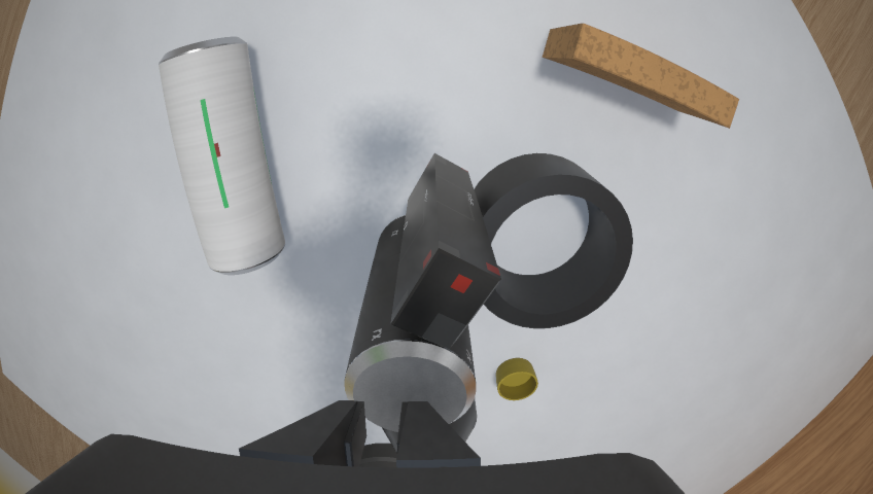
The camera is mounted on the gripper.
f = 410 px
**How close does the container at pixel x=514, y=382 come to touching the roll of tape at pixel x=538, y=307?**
0.07 metres

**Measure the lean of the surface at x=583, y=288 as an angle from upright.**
0 degrees

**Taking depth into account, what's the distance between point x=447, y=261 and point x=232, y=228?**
0.14 metres

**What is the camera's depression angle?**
64 degrees

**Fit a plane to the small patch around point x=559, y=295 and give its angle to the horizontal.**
90 degrees

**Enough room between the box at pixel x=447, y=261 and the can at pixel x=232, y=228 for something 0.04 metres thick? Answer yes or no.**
yes

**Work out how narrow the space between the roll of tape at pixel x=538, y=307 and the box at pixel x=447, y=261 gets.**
0.01 metres

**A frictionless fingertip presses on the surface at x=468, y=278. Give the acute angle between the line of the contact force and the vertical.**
0 degrees

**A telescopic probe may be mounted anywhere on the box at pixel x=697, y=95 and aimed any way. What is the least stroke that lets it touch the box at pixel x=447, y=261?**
0.08 metres

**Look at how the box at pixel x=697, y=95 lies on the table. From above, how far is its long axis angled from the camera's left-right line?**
14 degrees

